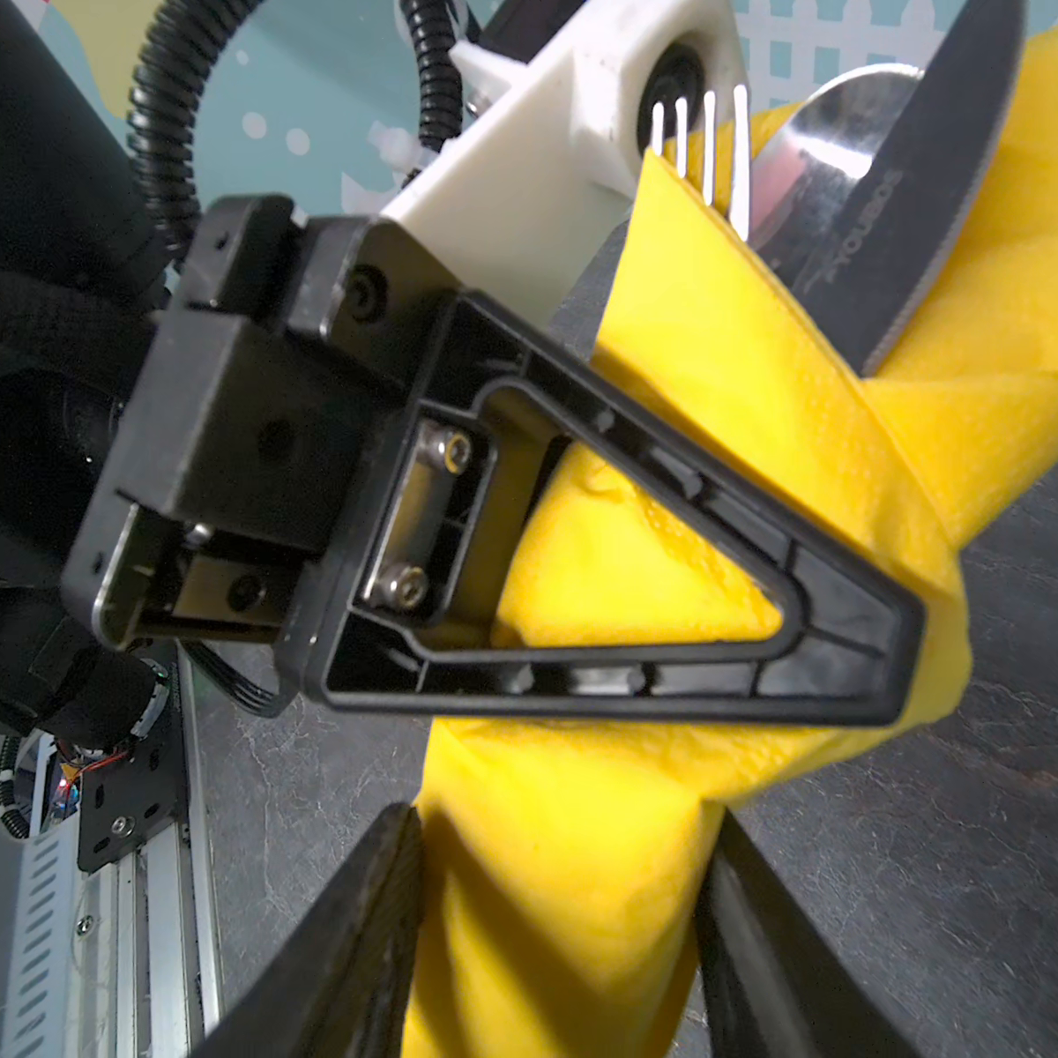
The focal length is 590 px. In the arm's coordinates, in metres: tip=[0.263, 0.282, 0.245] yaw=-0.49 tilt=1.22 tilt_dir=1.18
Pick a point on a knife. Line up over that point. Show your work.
Knife: pixel (922, 175)
Where the gripper would land: (547, 844)
Error right in the image ≈ 0.070 m
Error up in the image ≈ 0.064 m
Image right, in the arm's axes = (cos(yaw), sin(yaw)) = (cos(-0.49), sin(-0.49)) = (0.882, -0.471)
Image up, in the arm's axes = (-sin(yaw), cos(yaw)) = (0.471, 0.882)
Move = error right * image right + error up * image up = 0.070 * (0.882, -0.471) + 0.064 * (0.471, 0.882) = (0.092, 0.023) m
New position = tip + move = (0.263, 0.282) + (0.092, 0.023) = (0.355, 0.305) m
Distance to move = sqrt(0.092^2 + 0.023^2) = 0.095 m
Lined up to begin with (within 0.02 m)? 0.095 >= 0.02, so no
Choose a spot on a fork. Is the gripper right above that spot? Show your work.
Fork: pixel (706, 146)
Where the gripper would land: (547, 844)
Error right in the image ≈ 0.044 m
Error up in the image ≈ 0.086 m
Image right, in the arm's axes = (cos(yaw), sin(yaw)) = (cos(-0.49), sin(-0.49)) = (0.882, -0.471)
Image up, in the arm's axes = (-sin(yaw), cos(yaw)) = (0.471, 0.882)
Move = error right * image right + error up * image up = 0.044 * (0.882, -0.471) + 0.086 * (0.471, 0.882) = (0.079, 0.055) m
New position = tip + move = (0.263, 0.282) + (0.079, 0.055) = (0.342, 0.337) m
Distance to move = sqrt(0.079^2 + 0.055^2) = 0.096 m
Lined up (within 0.02 m)? 0.096 >= 0.02, so no
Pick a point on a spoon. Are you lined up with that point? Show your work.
Spoon: pixel (836, 115)
Where the gripper would land: (547, 844)
Error right in the image ≈ 0.063 m
Error up in the image ≈ 0.079 m
Image right, in the arm's axes = (cos(yaw), sin(yaw)) = (cos(-0.49), sin(-0.49)) = (0.882, -0.471)
Image up, in the arm's axes = (-sin(yaw), cos(yaw)) = (0.471, 0.882)
Move = error right * image right + error up * image up = 0.063 * (0.882, -0.471) + 0.079 * (0.471, 0.882) = (0.093, 0.040) m
New position = tip + move = (0.263, 0.282) + (0.093, 0.040) = (0.356, 0.322) m
Distance to move = sqrt(0.093^2 + 0.040^2) = 0.101 m
Lined up (within 0.02 m)? 0.101 >= 0.02, so no
